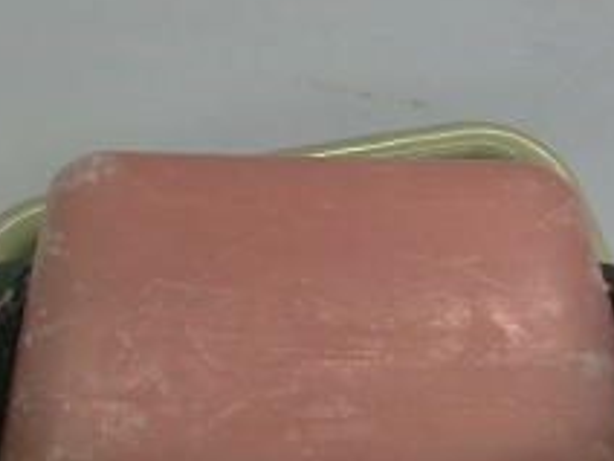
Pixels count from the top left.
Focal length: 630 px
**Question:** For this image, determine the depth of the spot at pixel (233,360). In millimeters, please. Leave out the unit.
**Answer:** 67

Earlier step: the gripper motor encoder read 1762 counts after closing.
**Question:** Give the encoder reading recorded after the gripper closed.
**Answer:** 1762 counts

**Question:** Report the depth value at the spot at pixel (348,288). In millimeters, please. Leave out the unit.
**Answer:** 73

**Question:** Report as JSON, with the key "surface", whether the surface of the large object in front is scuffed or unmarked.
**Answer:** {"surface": "scuffed"}

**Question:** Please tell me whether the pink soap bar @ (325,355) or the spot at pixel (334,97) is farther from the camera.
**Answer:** spot at pixel (334,97)

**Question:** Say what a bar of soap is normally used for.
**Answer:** It is used with water for washing hands or the body.

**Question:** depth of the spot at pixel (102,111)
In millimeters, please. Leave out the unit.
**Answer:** 161

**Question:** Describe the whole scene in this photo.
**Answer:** A pink, rounded block that looks like a bar of soap fills most of the view, its surface marked with pale scuffs and scratches. Behind it is the rim of a pale green tray or dish on a light grey surface. Dark shapes, probably gripper fingers, show at the left and right edges.

